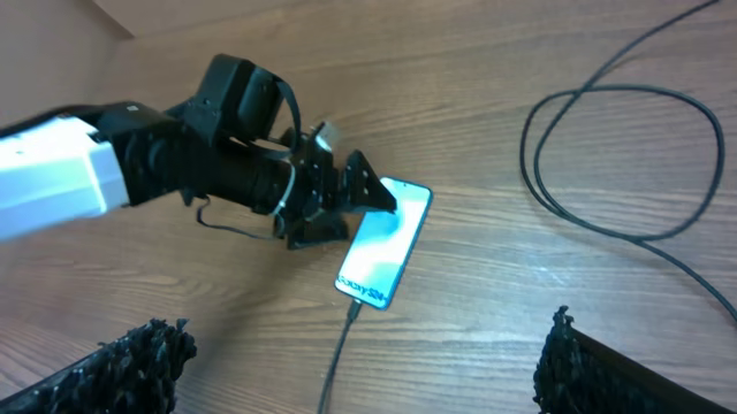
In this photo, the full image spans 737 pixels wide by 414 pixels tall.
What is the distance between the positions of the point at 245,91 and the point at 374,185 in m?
0.16

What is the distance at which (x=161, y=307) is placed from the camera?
0.57m

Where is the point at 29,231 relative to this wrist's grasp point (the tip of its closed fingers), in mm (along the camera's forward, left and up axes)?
(141, 213, 18)

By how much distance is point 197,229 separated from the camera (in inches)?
23.49

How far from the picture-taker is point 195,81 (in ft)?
2.45

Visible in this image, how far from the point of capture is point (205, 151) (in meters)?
0.31

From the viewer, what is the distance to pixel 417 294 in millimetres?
431

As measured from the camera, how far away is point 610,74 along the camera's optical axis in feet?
1.44

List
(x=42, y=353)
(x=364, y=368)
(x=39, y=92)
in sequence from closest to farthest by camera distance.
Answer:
(x=364, y=368)
(x=42, y=353)
(x=39, y=92)

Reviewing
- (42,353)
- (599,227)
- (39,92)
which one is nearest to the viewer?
(599,227)

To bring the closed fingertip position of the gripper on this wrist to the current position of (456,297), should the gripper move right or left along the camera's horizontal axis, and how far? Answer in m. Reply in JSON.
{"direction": "right", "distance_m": 0.102}

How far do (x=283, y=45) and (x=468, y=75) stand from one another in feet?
1.17

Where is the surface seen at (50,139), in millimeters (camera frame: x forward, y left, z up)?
(245, 208, 43)

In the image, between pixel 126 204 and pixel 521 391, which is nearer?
pixel 126 204

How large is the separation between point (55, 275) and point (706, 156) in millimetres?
992

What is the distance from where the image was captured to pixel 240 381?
0.48m

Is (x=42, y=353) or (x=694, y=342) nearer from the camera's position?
(x=694, y=342)

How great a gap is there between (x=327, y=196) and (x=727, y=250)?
1.226 feet

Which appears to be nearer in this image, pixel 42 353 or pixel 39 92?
pixel 42 353

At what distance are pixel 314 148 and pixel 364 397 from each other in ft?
0.92

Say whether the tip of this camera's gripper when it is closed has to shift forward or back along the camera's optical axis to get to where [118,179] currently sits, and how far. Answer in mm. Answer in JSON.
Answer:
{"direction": "forward", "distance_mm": 164}

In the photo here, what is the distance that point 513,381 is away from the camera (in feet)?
1.20

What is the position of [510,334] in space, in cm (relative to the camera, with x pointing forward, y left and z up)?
(38.2, -15.0, -13.3)

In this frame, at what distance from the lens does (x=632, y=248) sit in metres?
0.37

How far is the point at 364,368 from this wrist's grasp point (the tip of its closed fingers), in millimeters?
362

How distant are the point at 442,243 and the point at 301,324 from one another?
8.07 inches

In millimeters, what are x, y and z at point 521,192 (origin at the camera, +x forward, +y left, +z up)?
(428, -179, 15)
